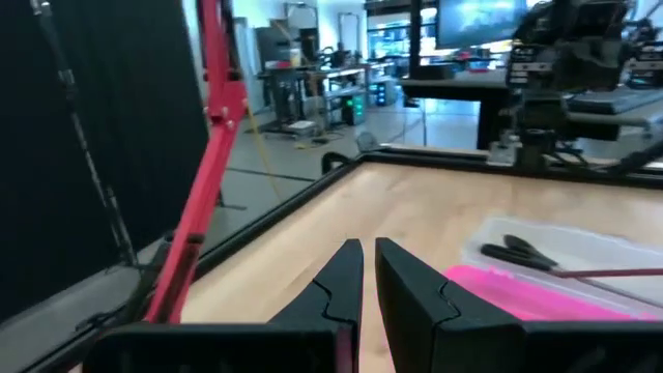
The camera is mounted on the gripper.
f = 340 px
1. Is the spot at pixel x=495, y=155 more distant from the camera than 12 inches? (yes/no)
Yes.
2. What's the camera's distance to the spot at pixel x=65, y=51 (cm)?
173.0
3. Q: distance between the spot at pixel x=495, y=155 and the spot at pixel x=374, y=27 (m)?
4.632
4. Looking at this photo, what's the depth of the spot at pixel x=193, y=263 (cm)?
26.2
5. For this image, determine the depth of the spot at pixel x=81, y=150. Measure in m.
1.846
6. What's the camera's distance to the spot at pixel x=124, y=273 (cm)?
209.2
